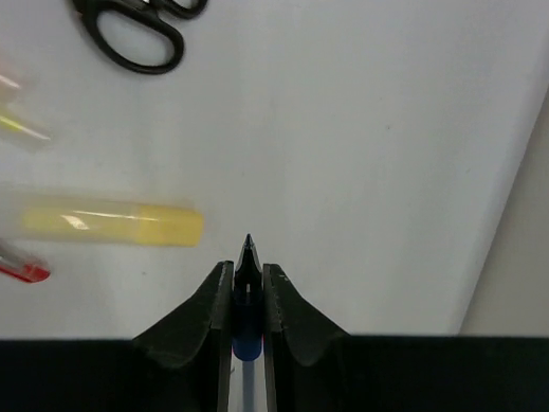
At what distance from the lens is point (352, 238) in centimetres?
35.9

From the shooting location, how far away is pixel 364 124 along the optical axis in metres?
0.316

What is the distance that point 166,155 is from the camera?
0.240 m

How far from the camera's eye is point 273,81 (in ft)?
0.853

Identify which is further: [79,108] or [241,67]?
[241,67]

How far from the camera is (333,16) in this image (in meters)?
0.266

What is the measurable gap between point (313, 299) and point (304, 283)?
23 mm

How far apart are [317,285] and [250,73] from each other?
0.190 metres

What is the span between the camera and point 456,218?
43.6cm

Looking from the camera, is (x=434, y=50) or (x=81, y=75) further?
(x=434, y=50)

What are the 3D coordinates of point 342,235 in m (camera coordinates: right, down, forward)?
(0.056, 0.025, 0.350)

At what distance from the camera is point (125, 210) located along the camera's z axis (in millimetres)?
228

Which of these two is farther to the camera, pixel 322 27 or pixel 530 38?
pixel 530 38

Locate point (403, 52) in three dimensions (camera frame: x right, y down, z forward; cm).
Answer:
(9.3, -11.1, 30.9)

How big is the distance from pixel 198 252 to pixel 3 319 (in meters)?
0.120

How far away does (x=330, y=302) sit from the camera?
1.234 ft

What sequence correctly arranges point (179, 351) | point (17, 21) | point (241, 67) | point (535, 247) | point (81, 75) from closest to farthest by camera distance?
point (179, 351) < point (17, 21) < point (81, 75) < point (241, 67) < point (535, 247)

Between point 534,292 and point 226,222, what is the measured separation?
1.231 ft

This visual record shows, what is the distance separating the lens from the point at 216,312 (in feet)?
0.309

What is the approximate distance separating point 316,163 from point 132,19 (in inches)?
6.15

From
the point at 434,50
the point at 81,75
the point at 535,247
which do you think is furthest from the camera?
the point at 535,247

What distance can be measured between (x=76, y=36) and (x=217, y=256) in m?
0.160

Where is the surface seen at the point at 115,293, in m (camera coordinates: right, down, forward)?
(-0.100, 0.055, 0.256)
